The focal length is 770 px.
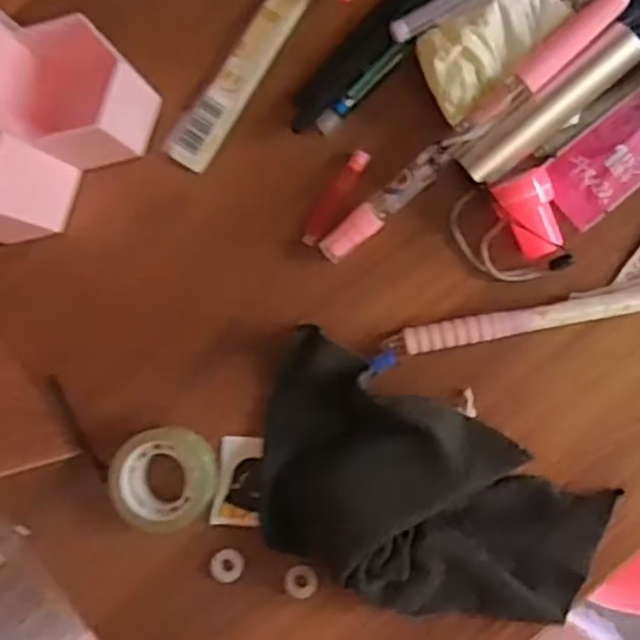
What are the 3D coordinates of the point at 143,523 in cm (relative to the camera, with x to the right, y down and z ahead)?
(-8.1, 9.4, 36.2)

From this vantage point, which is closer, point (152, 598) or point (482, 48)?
point (482, 48)

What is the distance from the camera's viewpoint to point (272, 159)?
0.377m

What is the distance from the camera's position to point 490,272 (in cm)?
35.6

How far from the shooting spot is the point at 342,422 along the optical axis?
13.80 inches

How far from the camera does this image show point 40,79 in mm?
378

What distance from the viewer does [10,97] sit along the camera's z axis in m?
0.348

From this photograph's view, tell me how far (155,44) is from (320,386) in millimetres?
201

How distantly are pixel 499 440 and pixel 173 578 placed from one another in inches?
6.54

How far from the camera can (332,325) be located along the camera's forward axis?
377 mm

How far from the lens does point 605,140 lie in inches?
13.63

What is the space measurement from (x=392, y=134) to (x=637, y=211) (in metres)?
0.121

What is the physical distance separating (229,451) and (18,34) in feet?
0.725

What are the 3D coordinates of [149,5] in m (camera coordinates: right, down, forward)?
(-0.091, -0.168, 0.404)

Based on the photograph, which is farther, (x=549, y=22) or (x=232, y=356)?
(x=232, y=356)

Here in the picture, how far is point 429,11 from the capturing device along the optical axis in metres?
0.352

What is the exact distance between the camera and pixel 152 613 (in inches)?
14.74

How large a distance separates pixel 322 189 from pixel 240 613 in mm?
205

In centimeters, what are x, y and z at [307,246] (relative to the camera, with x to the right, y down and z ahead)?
(-0.6, -3.6, 37.4)

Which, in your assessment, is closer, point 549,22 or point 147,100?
point 549,22

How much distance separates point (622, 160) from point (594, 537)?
0.550 feet
